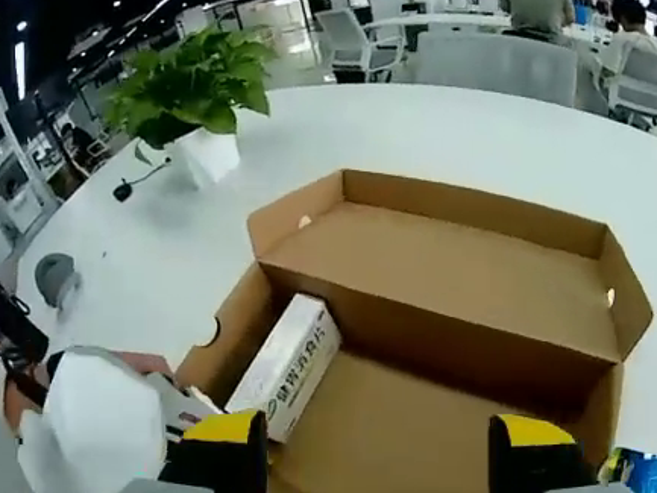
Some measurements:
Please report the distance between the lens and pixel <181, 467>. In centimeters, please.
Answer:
6.4 centimeters
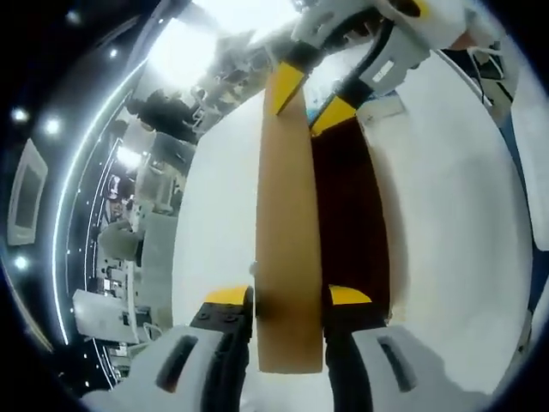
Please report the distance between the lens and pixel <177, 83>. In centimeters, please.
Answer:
201.5 centimeters
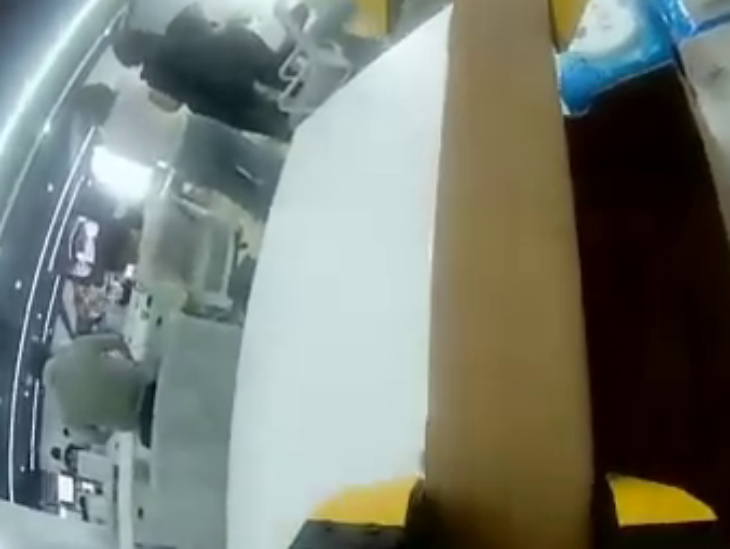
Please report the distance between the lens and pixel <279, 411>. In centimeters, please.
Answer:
69.5 centimeters
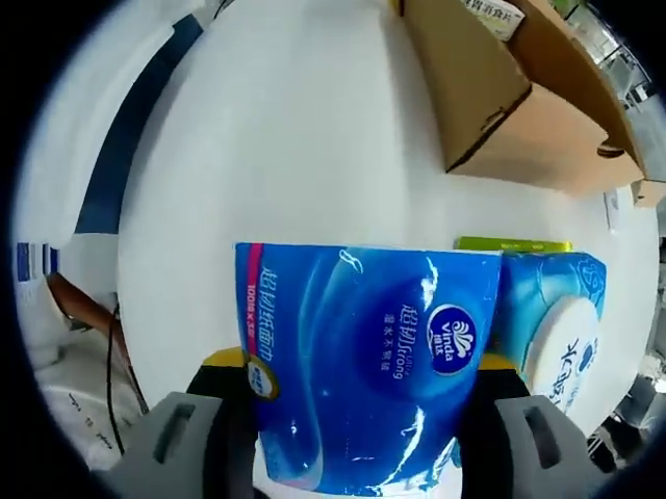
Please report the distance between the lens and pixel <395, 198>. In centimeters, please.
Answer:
12.9 centimeters
